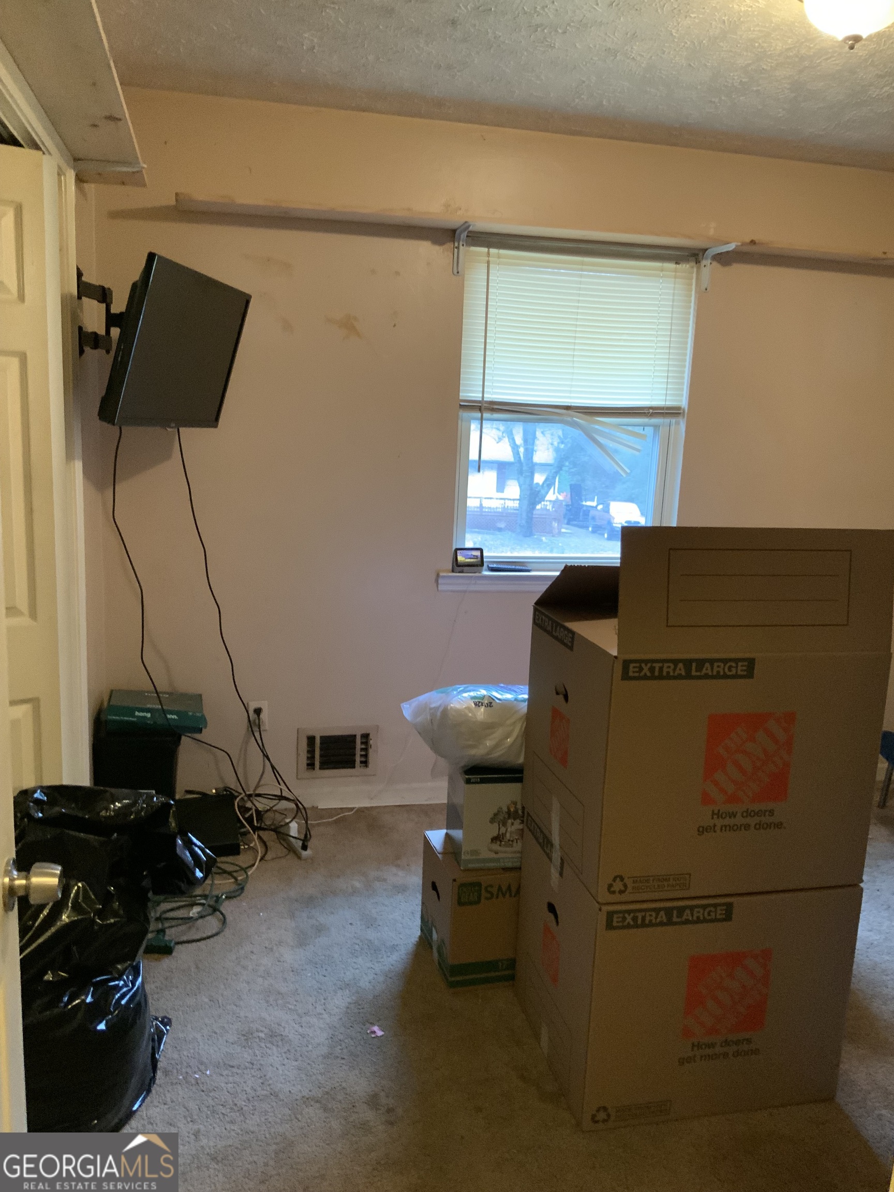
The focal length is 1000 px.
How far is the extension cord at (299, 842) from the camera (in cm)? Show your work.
Endpoints: (289, 821), (307, 858)
True span ≈ 14.1 cm
Span in pixels = sqrt((307 - 289)^2 + (858 - 821)^2) = 41 px
Depth = focal length * true span / span in pixels = 1000 * 14.1 / 41 = 343.9 cm
